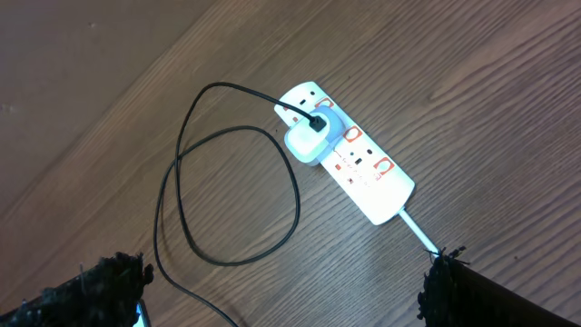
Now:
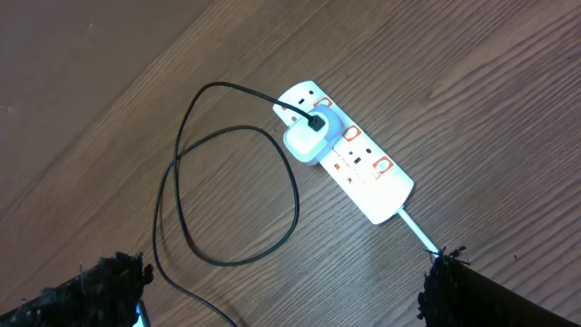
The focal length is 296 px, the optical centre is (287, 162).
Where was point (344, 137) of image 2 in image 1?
[345, 138]
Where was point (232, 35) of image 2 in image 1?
[234, 36]
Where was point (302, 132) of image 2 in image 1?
[303, 132]
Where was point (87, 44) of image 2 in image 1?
[89, 44]
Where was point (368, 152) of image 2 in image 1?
[369, 152]
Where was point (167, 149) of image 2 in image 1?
[168, 149]
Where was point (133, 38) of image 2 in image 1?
[135, 38]
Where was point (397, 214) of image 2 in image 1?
[397, 215]
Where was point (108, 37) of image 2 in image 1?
[110, 37]
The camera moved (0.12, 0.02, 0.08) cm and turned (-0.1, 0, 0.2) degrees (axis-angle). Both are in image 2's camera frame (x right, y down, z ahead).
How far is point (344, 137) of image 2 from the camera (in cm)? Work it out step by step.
In image 1: (345, 138)
Lens distortion: small
Corrected for the turn = (345, 138) rotated by (0.1, 0, -0.2) degrees = (345, 137)
Disparity in x = 345 − 344 = 1 px, too small to triangulate
Depth by eye ≈ 36.0 cm
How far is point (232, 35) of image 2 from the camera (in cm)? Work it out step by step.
In image 1: (234, 36)
Lens distortion: small
Corrected for the turn = (234, 36) rotated by (0.1, 0, -0.2) degrees = (234, 36)
Disparity in x = 234 − 232 = 2 px, too small to triangulate
Depth by eye ≈ 48.5 cm
